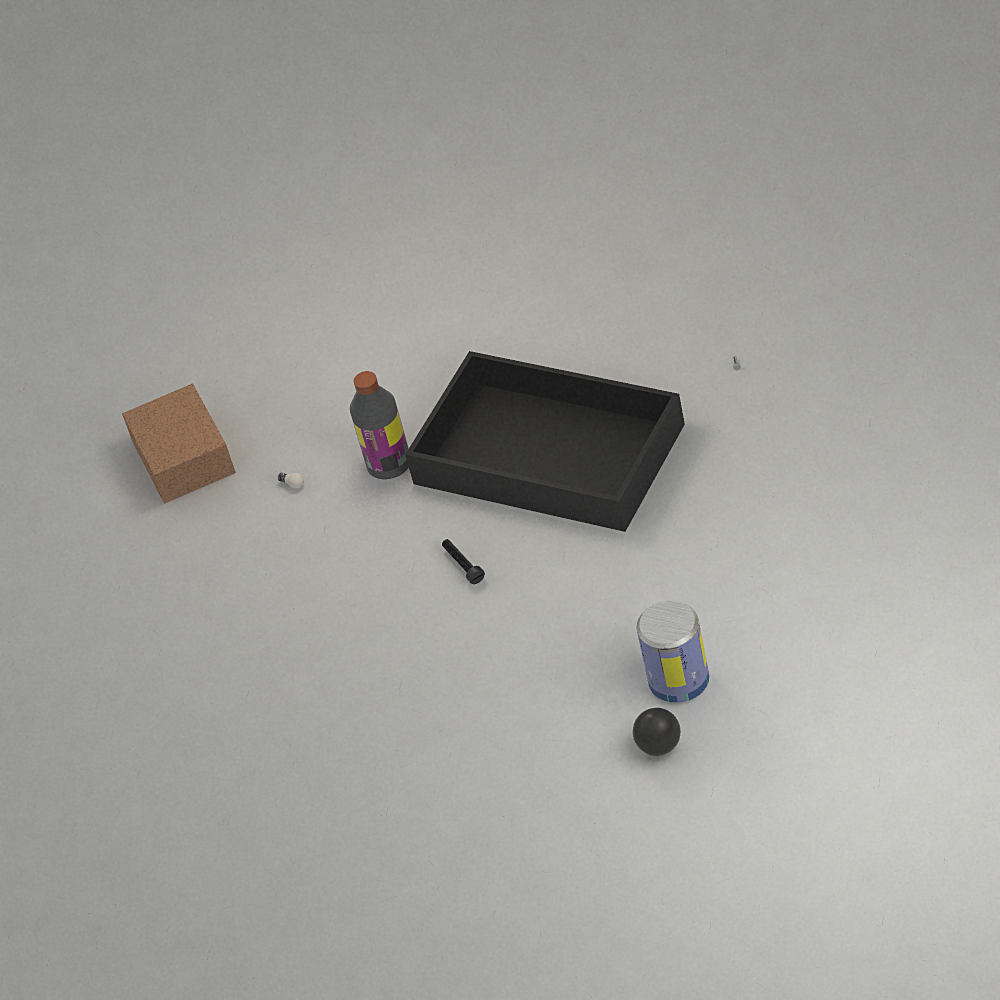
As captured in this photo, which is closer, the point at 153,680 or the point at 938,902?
the point at 938,902

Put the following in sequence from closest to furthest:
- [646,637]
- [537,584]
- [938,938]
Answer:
[938,938], [646,637], [537,584]

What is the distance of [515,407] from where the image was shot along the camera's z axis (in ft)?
13.655

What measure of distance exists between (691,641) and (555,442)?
492 millimetres

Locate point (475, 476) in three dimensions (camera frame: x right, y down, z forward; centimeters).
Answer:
(-3.1, -3.0, 403.0)

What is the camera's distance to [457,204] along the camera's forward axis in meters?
4.467

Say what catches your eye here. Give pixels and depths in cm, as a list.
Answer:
- can [673,651]: 370.0 cm
- bolt [471,570]: 394.9 cm

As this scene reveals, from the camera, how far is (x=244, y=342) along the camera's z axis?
171.11 inches

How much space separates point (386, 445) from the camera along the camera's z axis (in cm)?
407.3

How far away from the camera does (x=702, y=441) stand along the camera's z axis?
4.064 metres

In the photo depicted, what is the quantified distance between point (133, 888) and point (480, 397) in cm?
85.6

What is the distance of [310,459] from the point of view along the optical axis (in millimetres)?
4167

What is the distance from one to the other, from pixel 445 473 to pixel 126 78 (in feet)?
3.559

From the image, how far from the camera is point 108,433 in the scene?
4.269 m

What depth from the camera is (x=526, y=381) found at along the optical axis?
4.155 meters

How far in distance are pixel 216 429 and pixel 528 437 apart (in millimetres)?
413

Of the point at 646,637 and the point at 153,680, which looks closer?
the point at 646,637

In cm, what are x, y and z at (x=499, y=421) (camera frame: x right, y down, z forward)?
(-0.1, -10.3, 414.9)
